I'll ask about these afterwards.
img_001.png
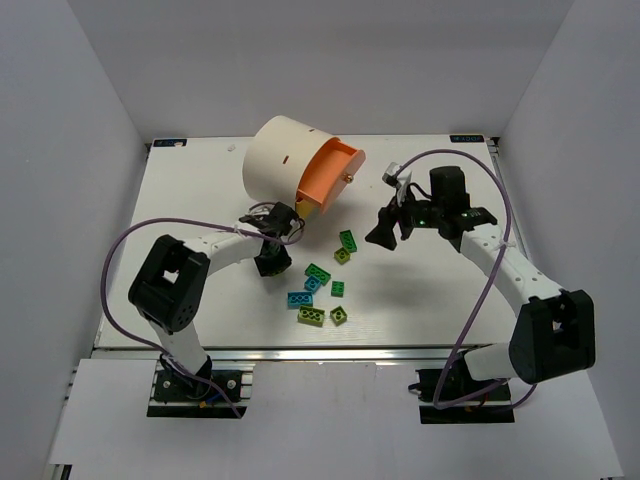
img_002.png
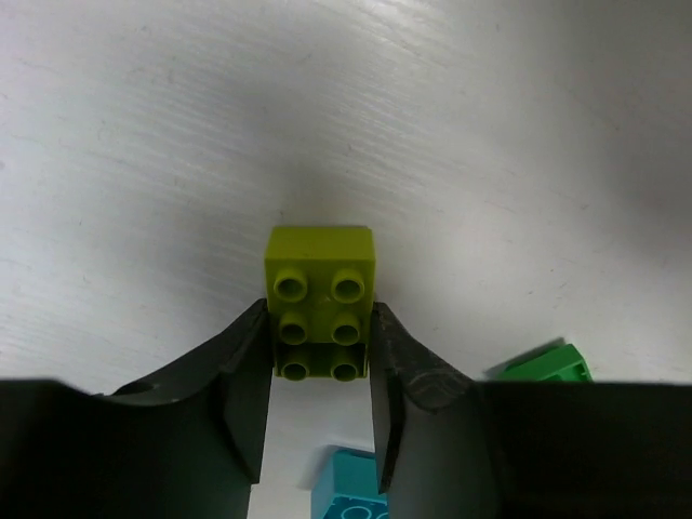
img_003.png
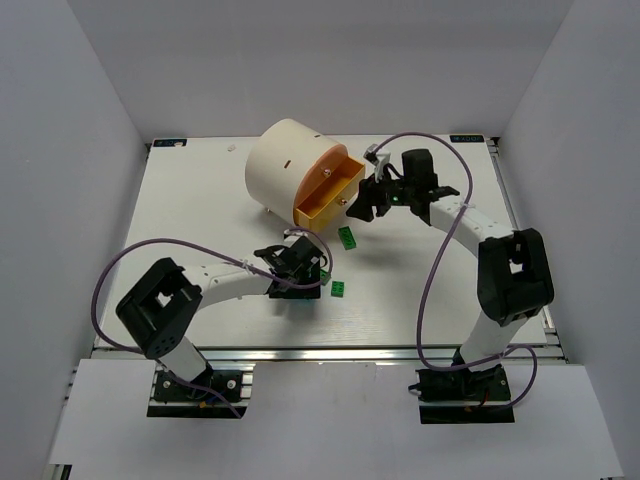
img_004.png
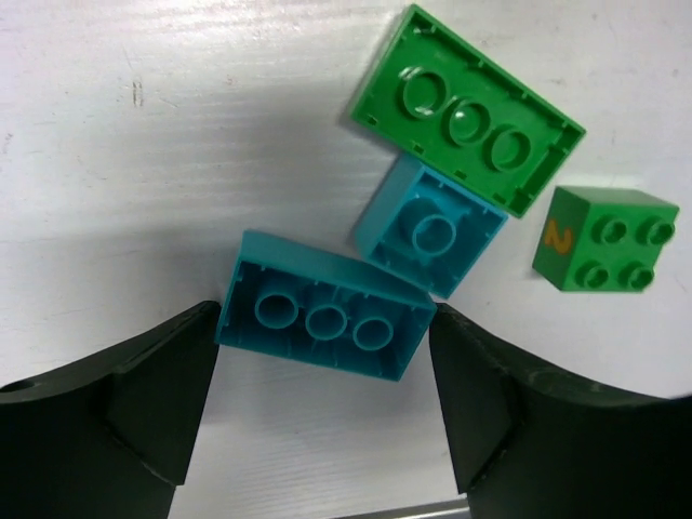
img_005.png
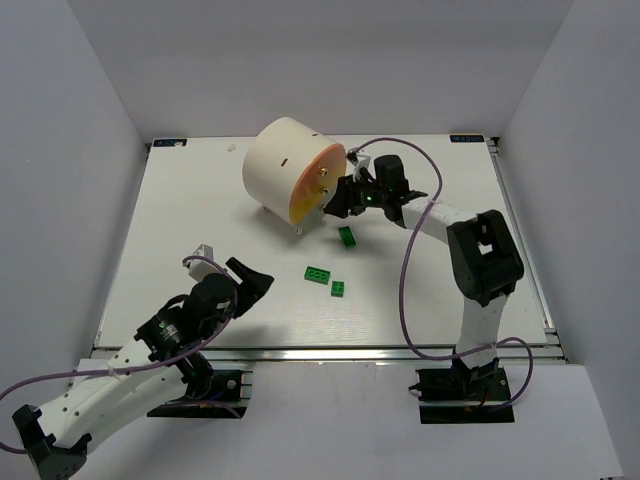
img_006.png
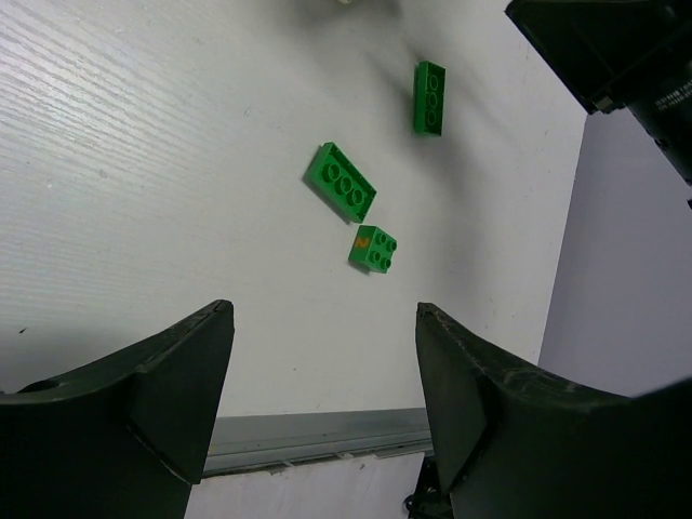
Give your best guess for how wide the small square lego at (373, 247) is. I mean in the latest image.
About 3.7 centimeters, judging by the image.
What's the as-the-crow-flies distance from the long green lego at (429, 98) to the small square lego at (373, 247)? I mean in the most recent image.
My estimate is 15.9 centimeters.
